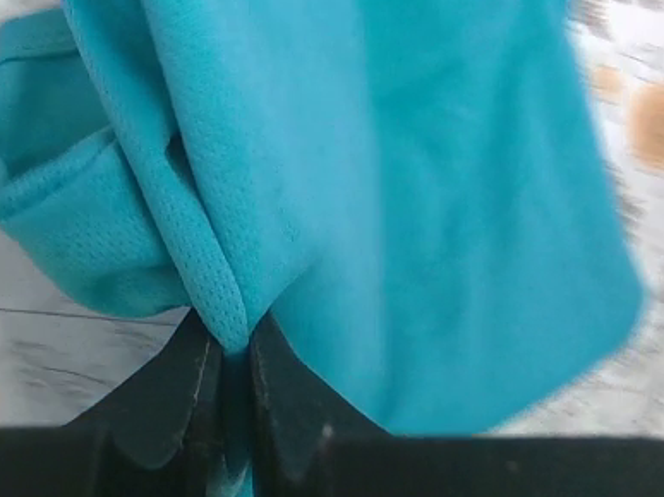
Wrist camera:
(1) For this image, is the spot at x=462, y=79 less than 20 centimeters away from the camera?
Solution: No.
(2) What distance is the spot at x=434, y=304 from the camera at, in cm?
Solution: 26.5 centimeters.
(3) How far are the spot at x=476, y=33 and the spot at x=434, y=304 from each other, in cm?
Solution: 10.4 centimeters.
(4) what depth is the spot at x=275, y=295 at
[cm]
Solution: 13.2 centimeters.
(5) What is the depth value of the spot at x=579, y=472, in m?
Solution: 0.034 meters.
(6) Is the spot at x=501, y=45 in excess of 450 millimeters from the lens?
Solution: No.
